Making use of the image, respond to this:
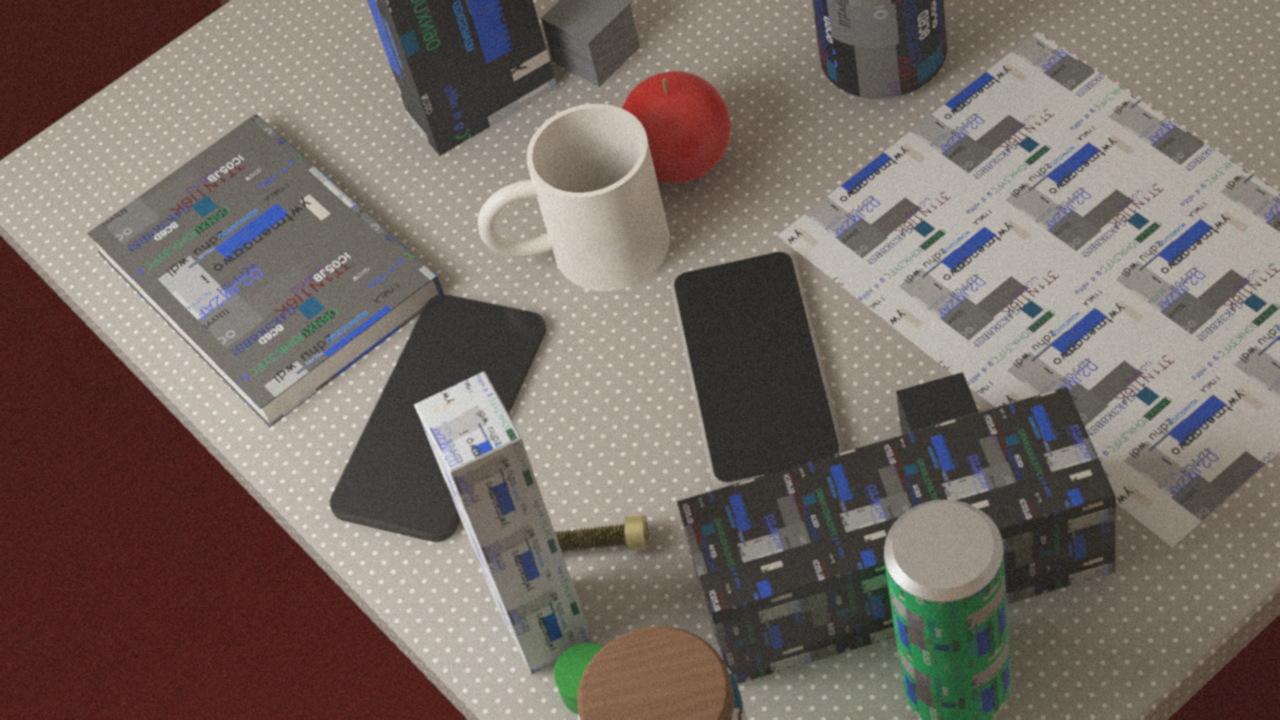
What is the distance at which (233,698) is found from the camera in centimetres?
205.4

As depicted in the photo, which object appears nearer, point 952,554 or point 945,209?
point 952,554

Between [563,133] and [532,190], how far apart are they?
4.3 centimetres

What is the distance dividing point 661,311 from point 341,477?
0.661ft

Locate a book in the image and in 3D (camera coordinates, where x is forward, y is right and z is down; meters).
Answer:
(265, 268), at (1.375, -0.217, -0.053)

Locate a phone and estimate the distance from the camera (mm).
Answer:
(393, 433), 1305 mm

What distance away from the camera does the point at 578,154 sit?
1.349 meters

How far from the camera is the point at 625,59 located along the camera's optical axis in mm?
1451

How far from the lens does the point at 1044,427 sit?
116.3 centimetres

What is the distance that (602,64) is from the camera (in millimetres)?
1435

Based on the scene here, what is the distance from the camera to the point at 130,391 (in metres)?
2.272

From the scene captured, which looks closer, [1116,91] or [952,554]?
[952,554]

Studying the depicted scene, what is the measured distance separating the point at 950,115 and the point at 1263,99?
0.582 feet

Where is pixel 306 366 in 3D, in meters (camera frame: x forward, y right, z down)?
(1.328, -0.186, 0.004)

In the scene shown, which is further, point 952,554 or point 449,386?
point 449,386

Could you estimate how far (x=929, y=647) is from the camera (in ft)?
3.573

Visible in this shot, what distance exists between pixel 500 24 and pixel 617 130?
0.110m

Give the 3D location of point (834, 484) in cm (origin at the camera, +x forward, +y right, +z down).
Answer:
(116.3, 9.5, 6.1)

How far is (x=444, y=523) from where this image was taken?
4.149ft
